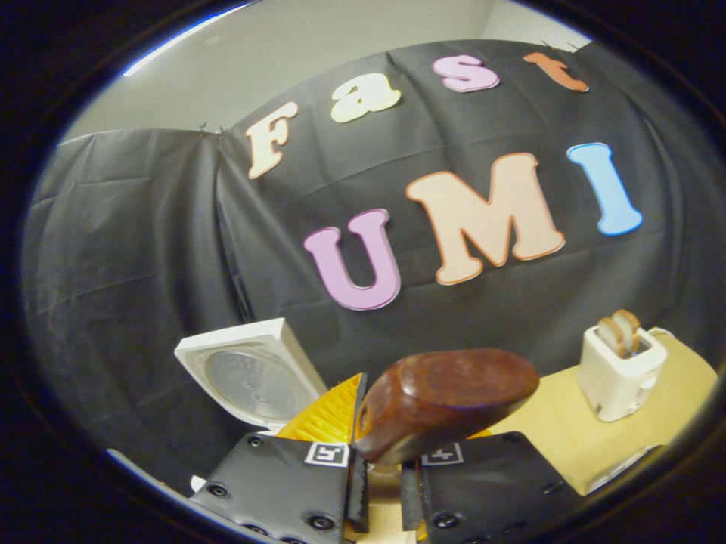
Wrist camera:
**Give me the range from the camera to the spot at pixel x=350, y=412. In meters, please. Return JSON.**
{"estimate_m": 0.09}

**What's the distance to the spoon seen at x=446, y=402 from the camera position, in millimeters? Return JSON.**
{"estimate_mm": 40}

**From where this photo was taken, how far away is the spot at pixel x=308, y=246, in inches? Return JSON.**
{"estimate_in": 29}

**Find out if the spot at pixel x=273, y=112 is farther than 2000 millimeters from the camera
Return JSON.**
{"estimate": false}

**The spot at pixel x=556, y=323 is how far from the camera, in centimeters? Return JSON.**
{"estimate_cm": 49}

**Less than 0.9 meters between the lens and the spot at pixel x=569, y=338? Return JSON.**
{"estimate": true}

